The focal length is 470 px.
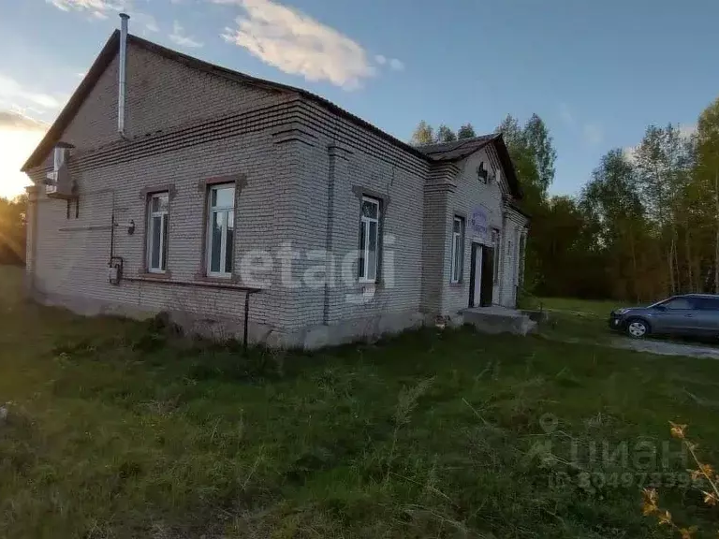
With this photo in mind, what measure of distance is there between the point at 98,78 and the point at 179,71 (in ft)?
11.6

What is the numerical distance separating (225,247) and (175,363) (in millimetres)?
2597

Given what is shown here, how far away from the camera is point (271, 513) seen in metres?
3.12

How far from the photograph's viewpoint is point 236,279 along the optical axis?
27.1 ft

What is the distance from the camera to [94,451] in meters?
3.72

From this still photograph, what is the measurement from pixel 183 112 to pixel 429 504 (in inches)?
344

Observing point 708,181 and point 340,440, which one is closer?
point 340,440

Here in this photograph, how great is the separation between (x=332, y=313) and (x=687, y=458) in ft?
17.6

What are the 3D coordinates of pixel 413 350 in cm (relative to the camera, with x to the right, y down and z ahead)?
(100, 155, 909)

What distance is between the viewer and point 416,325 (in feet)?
37.0

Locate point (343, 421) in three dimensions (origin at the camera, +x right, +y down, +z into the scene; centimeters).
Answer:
(-18, 156, 481)

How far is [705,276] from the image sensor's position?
30.5 m

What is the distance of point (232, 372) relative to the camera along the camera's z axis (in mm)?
6386

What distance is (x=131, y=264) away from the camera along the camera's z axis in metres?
10.1

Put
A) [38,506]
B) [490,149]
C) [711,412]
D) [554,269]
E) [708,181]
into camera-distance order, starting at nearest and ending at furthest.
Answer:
[38,506], [711,412], [490,149], [708,181], [554,269]

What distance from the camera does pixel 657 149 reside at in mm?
29566

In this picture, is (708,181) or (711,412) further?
(708,181)

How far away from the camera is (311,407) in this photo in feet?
17.0

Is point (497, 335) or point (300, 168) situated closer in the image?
point (300, 168)

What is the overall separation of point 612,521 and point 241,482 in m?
2.59

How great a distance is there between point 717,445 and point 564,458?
77.3 inches

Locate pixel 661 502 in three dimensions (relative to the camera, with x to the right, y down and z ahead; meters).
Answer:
(2.22, 1.73, 3.69)

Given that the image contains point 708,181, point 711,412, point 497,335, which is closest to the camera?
point 711,412
